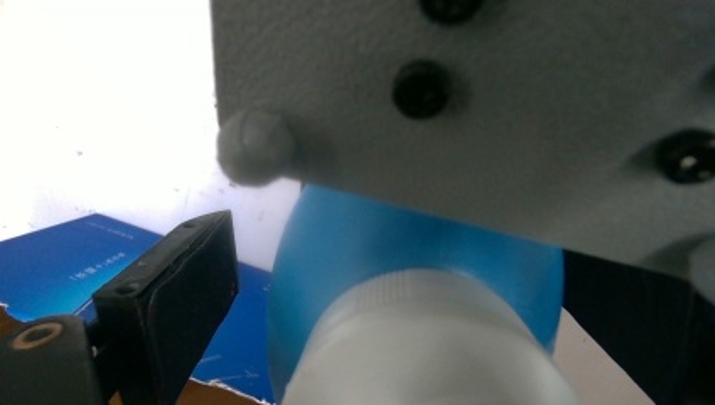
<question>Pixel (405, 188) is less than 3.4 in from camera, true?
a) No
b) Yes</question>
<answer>b</answer>
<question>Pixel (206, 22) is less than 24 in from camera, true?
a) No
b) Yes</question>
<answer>b</answer>
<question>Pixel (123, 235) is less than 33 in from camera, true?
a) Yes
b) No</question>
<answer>a</answer>
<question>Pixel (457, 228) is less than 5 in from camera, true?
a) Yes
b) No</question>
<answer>a</answer>
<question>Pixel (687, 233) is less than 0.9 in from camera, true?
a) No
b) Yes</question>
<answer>a</answer>
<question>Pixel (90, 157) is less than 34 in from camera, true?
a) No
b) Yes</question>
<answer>b</answer>
